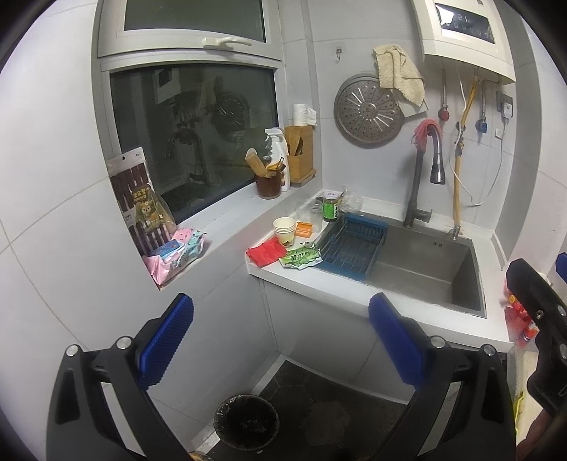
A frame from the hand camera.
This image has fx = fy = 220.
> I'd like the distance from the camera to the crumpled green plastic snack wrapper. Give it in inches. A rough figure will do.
Roughly 27 inches
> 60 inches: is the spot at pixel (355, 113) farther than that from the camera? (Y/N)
N
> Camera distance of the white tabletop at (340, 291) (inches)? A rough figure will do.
Roughly 22 inches
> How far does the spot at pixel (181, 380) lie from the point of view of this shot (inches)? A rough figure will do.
Roughly 20 inches
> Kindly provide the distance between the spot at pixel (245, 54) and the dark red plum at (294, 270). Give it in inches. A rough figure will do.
The camera can't see the dark red plum from here.
